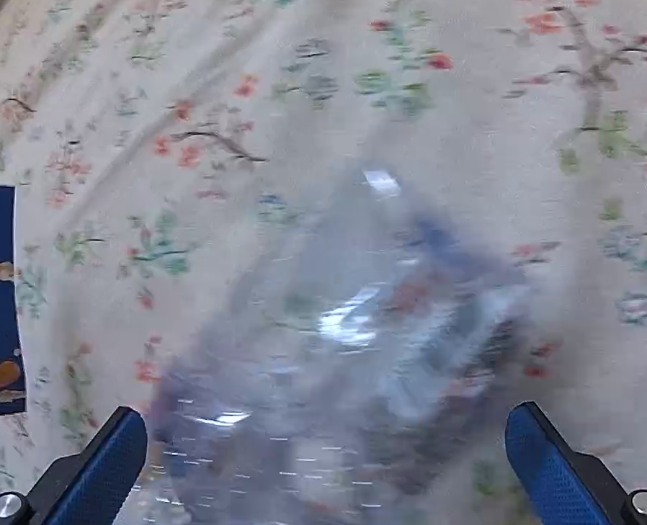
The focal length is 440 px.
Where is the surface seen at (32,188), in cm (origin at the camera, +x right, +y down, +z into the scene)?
(-17.7, -4.8, 22.7)

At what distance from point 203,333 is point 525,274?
10.7 cm

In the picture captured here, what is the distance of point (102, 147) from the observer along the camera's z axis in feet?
0.647

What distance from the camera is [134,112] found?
191 millimetres

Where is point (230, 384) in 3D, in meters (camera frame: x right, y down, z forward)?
(-0.032, 0.041, 0.144)

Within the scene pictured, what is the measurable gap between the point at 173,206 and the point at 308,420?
0.319 feet

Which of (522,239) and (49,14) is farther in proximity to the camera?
(49,14)

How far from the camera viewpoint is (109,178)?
190 mm

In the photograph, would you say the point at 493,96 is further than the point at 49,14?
No

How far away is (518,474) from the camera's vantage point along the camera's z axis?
9.3cm

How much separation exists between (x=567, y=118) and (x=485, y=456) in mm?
99

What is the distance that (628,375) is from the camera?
0.094 m

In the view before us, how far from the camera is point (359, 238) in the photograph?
0.134 meters

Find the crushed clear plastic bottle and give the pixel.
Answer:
(333,388)

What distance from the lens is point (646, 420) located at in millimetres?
89

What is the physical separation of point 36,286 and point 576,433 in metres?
0.253

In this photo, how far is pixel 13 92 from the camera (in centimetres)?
25.9
